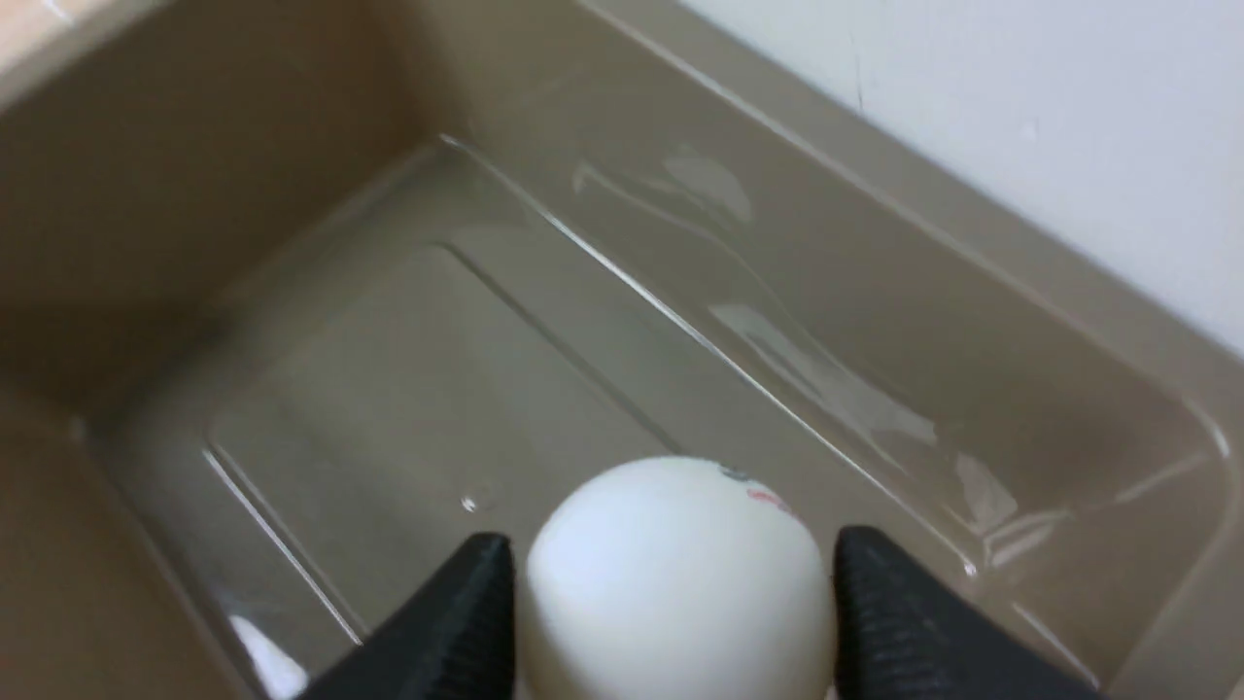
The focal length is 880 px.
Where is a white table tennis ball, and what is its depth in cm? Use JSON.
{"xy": [675, 611], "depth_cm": 9.5}
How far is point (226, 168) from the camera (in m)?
0.282
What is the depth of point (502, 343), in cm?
28.7
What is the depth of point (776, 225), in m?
0.231
